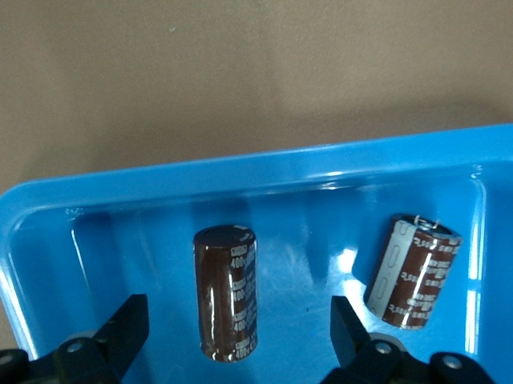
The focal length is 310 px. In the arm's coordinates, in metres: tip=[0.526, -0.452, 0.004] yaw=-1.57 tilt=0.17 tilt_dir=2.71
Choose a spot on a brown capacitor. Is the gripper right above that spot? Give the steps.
Brown capacitor: pixel (225, 248)
Spot straight below the gripper: (239, 312)
Offset right in the picture ≈ -0.002 m
Offset up in the picture ≈ 0.046 m
Picture right, in the arm's axes = (cos(yaw), sin(yaw)) = (cos(-1.57), sin(-1.57)) = (0.001, -1.000)
Picture up, in the arm's axes = (-sin(yaw), cos(yaw)) = (1.000, 0.001)
Move = offset right × picture right + offset up × picture up = -0.002 × (0.001, -1.000) + 0.046 × (1.000, 0.001) = (0.046, 0.002) m
Goal = tip + move = (0.526, -0.452) + (0.046, 0.002) = (0.572, -0.450) m
Length of the move = √(0.046² + 0.002²) = 0.046 m
Lined up (within 0.02 m)? 0.046 ≥ 0.02, so no
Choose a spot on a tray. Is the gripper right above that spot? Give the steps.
Tray: pixel (88, 240)
Spot straight below the gripper: (239, 312)
Offset right in the picture ≈ -0.084 m
Offset up in the picture ≈ 0.037 m
Picture right, in the arm's axes = (cos(yaw), sin(yaw)) = (cos(-1.57), sin(-1.57)) = (0.001, -1.000)
Picture up, in the arm's axes = (-sin(yaw), cos(yaw)) = (1.000, 0.001)
Move = offset right × picture right + offset up × picture up = -0.084 × (0.001, -1.000) + 0.037 × (1.000, 0.001) = (0.037, 0.084) m
Goal = tip + move = (0.526, -0.452) + (0.037, 0.084) = (0.563, -0.368) m
Length of the move = √(0.037² + 0.084²) = 0.092 m
Lined up (within 0.02 m)? 0.092 ≥ 0.02, so no
